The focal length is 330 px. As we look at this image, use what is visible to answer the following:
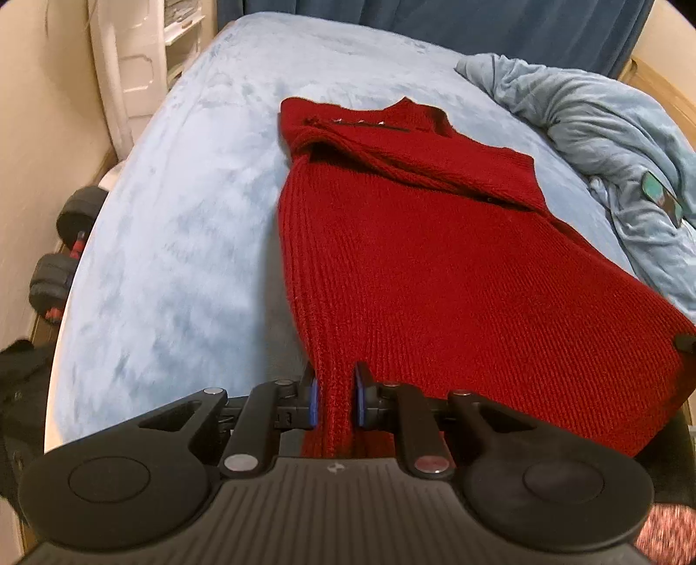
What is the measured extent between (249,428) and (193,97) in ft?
1.972

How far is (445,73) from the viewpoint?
0.867 meters

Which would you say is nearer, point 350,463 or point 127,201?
point 350,463

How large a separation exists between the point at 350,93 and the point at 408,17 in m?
0.878

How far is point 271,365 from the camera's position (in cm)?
25.0

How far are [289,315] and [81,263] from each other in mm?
242

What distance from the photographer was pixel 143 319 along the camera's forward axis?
0.244m

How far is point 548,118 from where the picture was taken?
71.6 cm

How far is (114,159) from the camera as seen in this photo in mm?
891

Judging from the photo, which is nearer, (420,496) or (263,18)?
(420,496)

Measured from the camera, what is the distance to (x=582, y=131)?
1.992 ft

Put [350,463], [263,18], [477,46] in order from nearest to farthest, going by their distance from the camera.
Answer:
[350,463]
[263,18]
[477,46]

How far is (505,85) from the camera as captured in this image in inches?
30.72

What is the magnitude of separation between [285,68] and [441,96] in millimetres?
394

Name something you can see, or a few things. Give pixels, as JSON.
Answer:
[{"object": "red ribbed knit garment", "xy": [426, 261]}]

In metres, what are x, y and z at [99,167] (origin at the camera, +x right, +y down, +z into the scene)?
(-0.823, -0.412, 0.810)

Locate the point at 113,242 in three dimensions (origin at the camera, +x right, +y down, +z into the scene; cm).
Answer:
(-24.4, -5.0, 28.1)

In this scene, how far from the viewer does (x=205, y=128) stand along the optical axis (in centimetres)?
41.7
